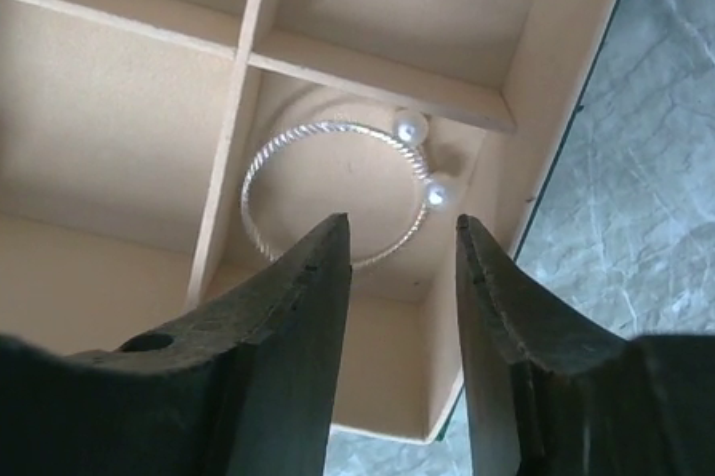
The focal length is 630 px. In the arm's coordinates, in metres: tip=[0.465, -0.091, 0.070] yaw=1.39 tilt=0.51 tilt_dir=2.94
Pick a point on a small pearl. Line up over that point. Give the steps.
Small pearl: pixel (408, 123)
Spot straight below the gripper: (405, 154)
Error right in the picture ~ 0.000 m
Error up in the picture ~ 0.009 m
Picture right, in the arm's axes = (cos(yaw), sin(yaw)) = (cos(1.39), sin(1.39)) = (0.180, 0.984)
Picture up, in the arm's axes = (-sin(yaw), cos(yaw)) = (-0.984, 0.180)
Move = error right * picture right + error up * picture up = 0.000 * (0.180, 0.984) + 0.009 * (-0.984, 0.180) = (-0.009, 0.002) m
Goal = tip + move = (0.465, -0.091) + (-0.009, 0.002) = (0.456, -0.089) m
Length of the move = sqrt((-0.009)**2 + 0.002**2) = 0.009 m
Lined up already (within 0.02 m)? 0.009 < 0.02, so yes
